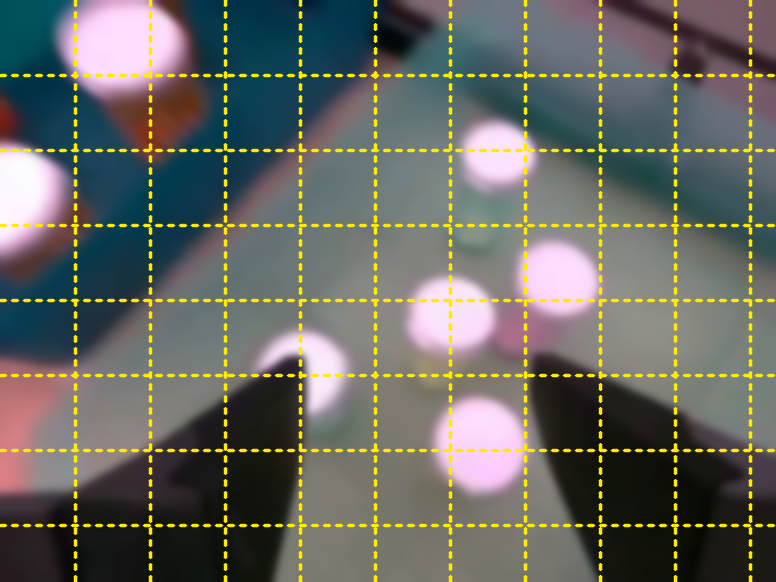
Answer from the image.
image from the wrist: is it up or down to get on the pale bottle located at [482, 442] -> Down.
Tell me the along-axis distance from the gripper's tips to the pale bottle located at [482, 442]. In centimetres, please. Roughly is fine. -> About 4 cm.
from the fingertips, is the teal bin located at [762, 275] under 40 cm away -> Yes.
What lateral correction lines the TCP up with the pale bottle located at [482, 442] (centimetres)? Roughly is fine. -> Right: 2 cm.
